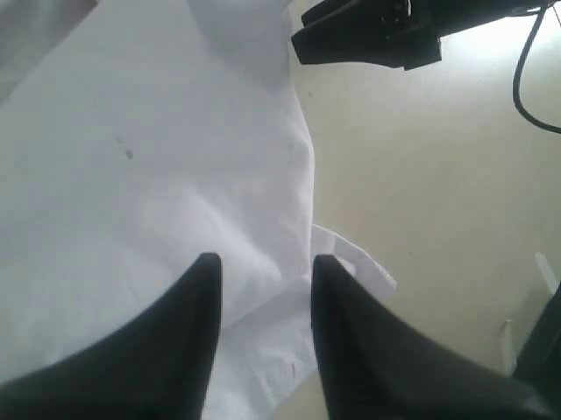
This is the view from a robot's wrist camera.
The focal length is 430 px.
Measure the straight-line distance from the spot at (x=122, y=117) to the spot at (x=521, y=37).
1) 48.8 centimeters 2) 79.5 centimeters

1

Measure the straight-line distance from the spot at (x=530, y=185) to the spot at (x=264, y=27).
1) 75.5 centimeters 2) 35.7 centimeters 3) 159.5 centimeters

2

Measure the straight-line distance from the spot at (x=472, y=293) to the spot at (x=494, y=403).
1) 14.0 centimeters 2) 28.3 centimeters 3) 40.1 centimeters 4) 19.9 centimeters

3

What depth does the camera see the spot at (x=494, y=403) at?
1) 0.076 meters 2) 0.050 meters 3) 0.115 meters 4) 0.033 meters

2

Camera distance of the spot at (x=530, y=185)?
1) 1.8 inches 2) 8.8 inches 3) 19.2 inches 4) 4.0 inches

3

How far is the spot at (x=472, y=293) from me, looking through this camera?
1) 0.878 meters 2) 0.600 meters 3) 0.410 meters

3

